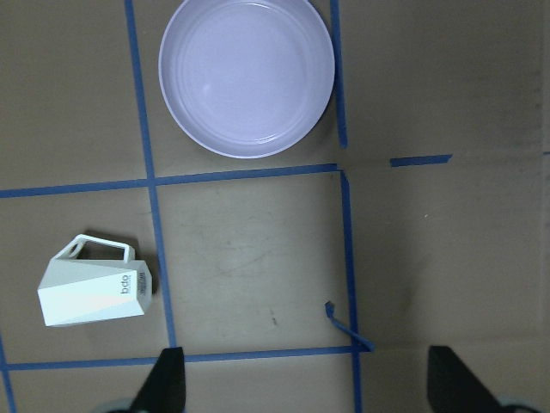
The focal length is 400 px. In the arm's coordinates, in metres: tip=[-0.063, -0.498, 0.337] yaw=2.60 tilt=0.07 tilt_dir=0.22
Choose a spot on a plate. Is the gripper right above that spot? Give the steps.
Plate: pixel (247, 66)
Going straight down, the gripper lands at: (300, 213)
Error right in the image ≈ -0.063 m
Error up in the image ≈ 0.175 m
Image right, in the arm's axes = (cos(yaw), sin(yaw)) = (cos(2.60), sin(2.60)) = (-0.857, 0.516)
Image up, in the arm's axes = (-sin(yaw), cos(yaw)) = (-0.516, -0.857)
Move = error right × image right + error up × image up = -0.063 × (-0.857, 0.516) + 0.175 × (-0.516, -0.857) = (-0.036, -0.182) m
Target = tip + move = (-0.063, -0.498) + (-0.036, -0.182) = (-0.099, -0.680) m
Length of the move = √((-0.036)² + (-0.182)²) = 0.186 m
Lined up (within 0.02 m)? 0.186 ≥ 0.02, so no
